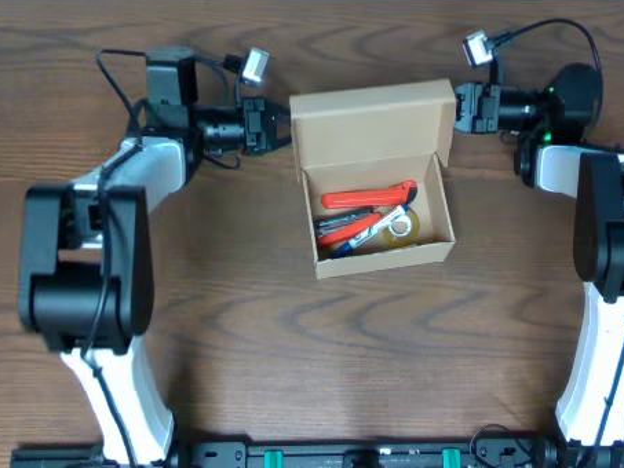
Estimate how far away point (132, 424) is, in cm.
61.2
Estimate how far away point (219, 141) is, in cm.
79.4
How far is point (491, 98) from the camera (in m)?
0.820
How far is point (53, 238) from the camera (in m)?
0.505
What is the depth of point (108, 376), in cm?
55.9
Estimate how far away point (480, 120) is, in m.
0.798
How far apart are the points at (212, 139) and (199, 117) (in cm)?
3.2
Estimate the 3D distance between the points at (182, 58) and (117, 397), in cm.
38.8
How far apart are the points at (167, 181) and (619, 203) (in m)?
0.451
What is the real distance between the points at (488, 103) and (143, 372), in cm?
53.9
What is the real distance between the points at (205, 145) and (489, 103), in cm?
37.2
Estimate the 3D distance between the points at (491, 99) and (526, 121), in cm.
5.5
